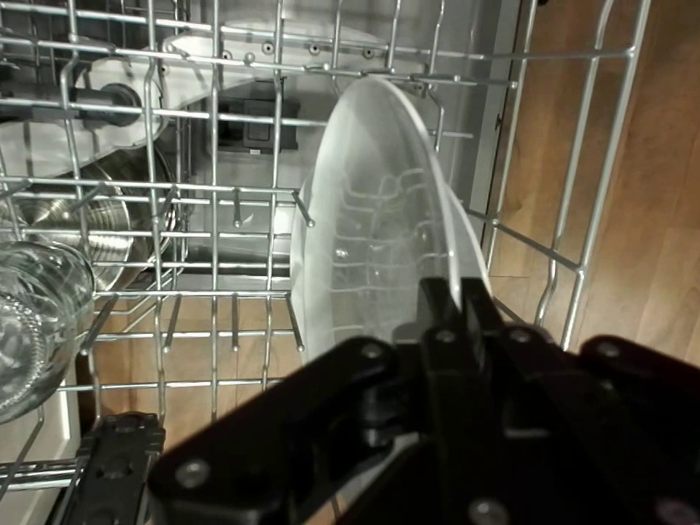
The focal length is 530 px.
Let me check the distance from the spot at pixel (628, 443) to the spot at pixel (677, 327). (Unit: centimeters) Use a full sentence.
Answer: The real-world distance between the spot at pixel (628, 443) and the spot at pixel (677, 327) is approximately 137.6 centimeters.
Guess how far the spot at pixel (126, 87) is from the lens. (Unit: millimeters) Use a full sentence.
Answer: The spot at pixel (126, 87) is at a depth of 370 millimeters.
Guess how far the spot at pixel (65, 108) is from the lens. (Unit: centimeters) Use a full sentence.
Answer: The spot at pixel (65, 108) has a depth from the camera of 33.0 centimeters.
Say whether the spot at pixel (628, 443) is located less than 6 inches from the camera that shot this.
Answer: yes
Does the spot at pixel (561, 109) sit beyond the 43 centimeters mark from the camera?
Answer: yes
